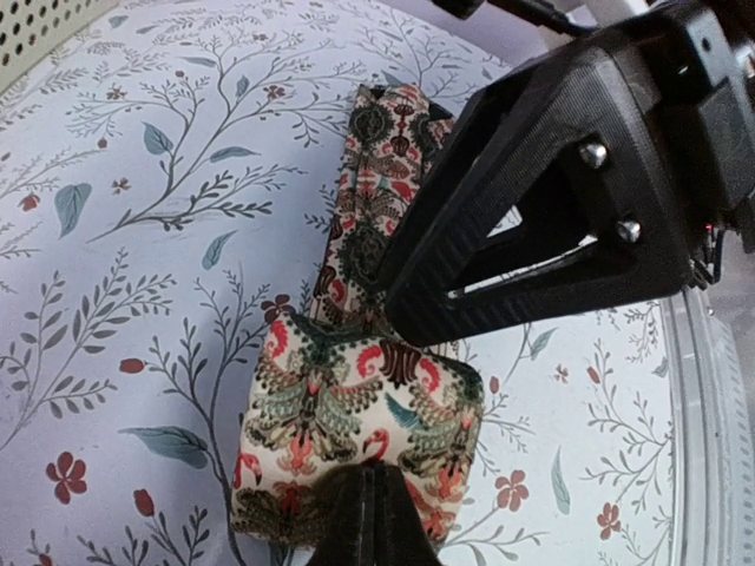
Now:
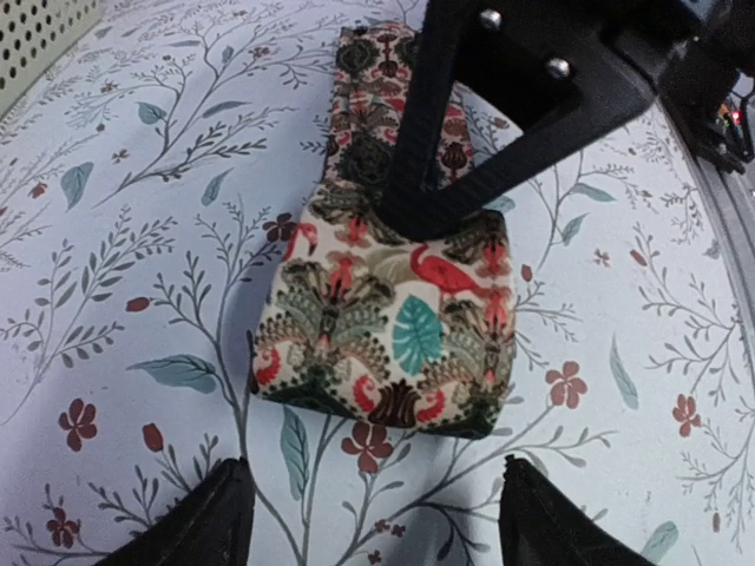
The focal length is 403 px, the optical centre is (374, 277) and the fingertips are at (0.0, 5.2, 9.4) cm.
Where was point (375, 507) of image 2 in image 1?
out of view
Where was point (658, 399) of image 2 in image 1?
[587, 506]
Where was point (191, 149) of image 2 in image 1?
[195, 197]
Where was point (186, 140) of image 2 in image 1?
[191, 185]
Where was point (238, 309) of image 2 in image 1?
[232, 390]
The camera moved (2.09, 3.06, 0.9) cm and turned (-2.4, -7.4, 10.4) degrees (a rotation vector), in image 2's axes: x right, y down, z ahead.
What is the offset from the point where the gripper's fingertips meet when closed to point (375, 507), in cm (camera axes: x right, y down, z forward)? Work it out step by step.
Match in image 1: out of view, so can't triangulate
Depth: about 10.2 cm
Right of the camera: about 0.0 cm
Down from the camera: about 6.6 cm
Offset = (right, down, depth) - fingertips = (0.0, 6.6, 10.2) - (0.0, 5.2, 9.4) = (0.0, 1.4, 0.8) cm
Between the fingers? maybe
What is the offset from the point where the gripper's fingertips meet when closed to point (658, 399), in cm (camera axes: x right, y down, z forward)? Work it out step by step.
Match in image 1: (587, 506)
Lens distortion: too large to triangulate
Depth: about 12.8 cm
Right of the camera: about 11.4 cm
Down from the camera: about 4.9 cm
Offset = (right, down, depth) - fingertips = (11.4, 4.9, 12.8) - (0.0, 5.2, 9.4) = (11.4, -0.3, 3.4) cm
Between the fingers? no
